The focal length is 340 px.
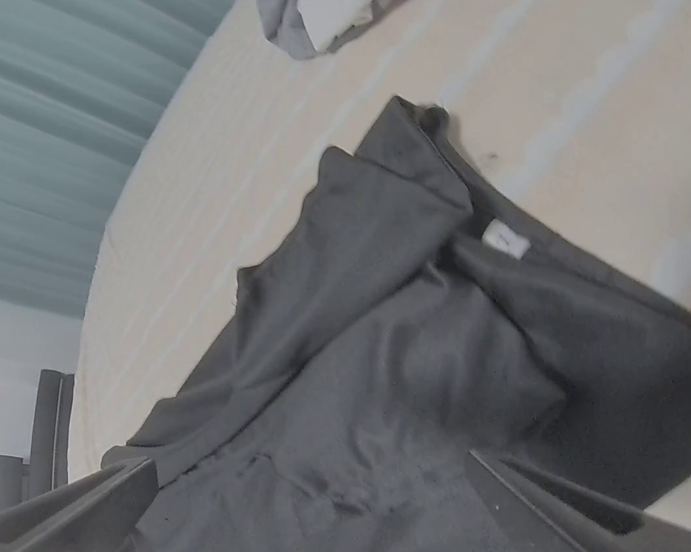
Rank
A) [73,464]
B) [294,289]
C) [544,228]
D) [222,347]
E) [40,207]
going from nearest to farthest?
1. [544,228]
2. [294,289]
3. [222,347]
4. [73,464]
5. [40,207]

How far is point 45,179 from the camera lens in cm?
130.7

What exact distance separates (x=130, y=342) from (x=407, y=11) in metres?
0.591

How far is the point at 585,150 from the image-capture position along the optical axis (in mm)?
130

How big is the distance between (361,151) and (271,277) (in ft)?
0.362

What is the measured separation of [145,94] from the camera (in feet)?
4.114

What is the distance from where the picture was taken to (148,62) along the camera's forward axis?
3.808ft

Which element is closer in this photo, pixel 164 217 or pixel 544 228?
pixel 544 228

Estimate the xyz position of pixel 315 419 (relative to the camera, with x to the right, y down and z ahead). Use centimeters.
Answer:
(-1.6, 8.2, 18.3)

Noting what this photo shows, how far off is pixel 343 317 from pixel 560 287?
0.112 metres

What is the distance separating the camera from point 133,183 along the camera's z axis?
1.047m

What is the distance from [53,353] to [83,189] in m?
1.295

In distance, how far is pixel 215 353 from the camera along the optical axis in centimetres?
27.6

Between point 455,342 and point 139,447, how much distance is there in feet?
1.285

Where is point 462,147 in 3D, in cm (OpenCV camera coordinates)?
(6.4, -6.9, 17.5)

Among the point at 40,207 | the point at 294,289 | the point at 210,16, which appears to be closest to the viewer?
the point at 294,289

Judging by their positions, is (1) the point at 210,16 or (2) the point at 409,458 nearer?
(2) the point at 409,458

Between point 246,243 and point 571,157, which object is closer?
point 571,157

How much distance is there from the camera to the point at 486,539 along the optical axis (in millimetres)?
109

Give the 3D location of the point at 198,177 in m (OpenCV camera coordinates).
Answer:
(-0.218, -0.151, 0.469)

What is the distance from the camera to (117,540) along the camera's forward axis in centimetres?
5.7

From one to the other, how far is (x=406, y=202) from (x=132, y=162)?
177.3 cm

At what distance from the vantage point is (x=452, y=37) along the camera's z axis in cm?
20.1
